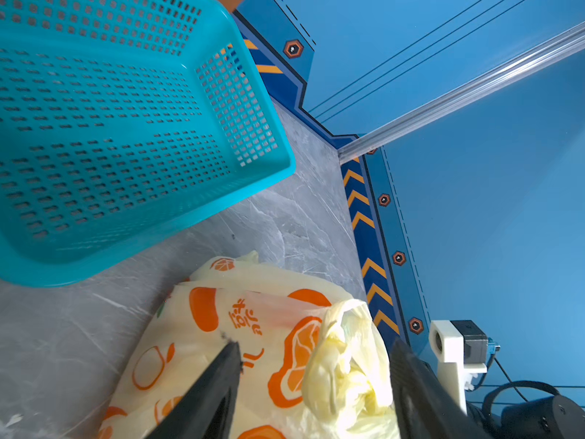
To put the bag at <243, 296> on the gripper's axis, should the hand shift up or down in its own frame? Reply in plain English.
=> It's down in the gripper's frame.
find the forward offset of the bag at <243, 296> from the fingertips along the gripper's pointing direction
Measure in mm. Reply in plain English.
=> About 104 millimetres along the axis.
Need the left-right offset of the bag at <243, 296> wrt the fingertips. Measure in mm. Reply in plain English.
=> Best guess: 67 millimetres left.
